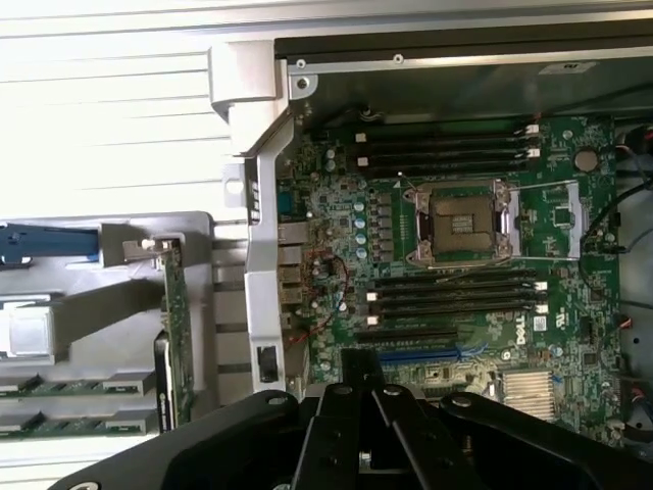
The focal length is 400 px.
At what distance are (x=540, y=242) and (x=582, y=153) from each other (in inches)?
3.40

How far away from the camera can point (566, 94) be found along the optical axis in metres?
0.304

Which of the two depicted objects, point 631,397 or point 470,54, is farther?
point 631,397

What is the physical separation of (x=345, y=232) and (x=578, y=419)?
27.7cm

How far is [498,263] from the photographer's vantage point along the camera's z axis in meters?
0.360

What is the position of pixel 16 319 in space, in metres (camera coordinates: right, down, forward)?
(-0.180, 0.041, 0.232)

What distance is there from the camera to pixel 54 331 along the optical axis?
9.18 inches

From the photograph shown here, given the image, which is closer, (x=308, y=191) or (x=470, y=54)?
(x=470, y=54)

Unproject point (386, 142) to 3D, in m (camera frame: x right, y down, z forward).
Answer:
(0.053, -0.094, 0.352)

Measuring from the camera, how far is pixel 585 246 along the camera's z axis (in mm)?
361

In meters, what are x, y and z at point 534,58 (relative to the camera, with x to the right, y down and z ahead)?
(0.108, -0.099, 0.205)

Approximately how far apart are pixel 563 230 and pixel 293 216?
0.245m

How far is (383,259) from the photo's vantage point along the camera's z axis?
356 millimetres

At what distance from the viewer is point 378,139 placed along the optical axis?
1.158 ft

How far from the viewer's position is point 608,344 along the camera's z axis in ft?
1.200

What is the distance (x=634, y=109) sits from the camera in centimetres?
35.0

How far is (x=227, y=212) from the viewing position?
0.374 m

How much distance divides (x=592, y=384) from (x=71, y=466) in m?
0.490

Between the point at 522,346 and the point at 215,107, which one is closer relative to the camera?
the point at 215,107

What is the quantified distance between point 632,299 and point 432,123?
256mm

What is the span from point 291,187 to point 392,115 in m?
0.106
